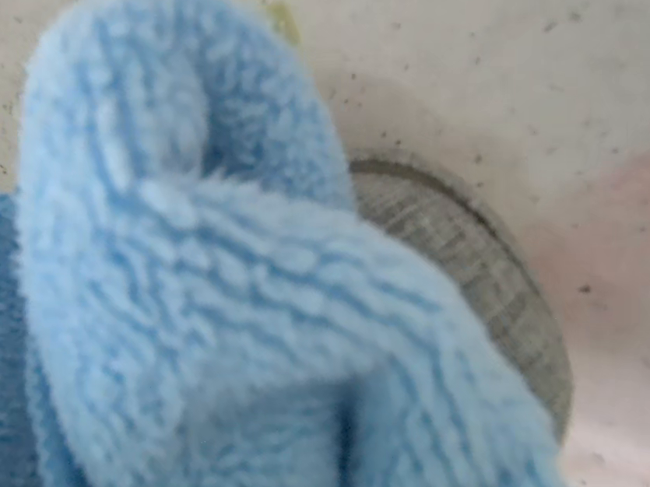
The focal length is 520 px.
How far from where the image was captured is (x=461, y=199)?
0.340ft

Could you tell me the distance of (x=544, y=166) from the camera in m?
0.10

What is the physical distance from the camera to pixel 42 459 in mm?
61

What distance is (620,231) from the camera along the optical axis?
100 mm

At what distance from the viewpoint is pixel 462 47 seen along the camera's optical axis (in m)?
0.10

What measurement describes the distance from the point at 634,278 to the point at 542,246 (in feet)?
0.05

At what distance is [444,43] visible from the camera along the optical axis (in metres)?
0.10

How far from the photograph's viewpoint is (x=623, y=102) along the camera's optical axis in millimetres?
93

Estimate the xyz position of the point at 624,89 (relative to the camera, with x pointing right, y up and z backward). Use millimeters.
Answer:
(46, 22, -92)

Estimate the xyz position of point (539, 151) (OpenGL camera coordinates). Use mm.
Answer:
(36, 15, -99)

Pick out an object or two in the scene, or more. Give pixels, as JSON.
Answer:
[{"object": "fluffy blue cloth", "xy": [223, 327]}]

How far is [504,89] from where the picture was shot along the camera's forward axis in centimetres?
9.7
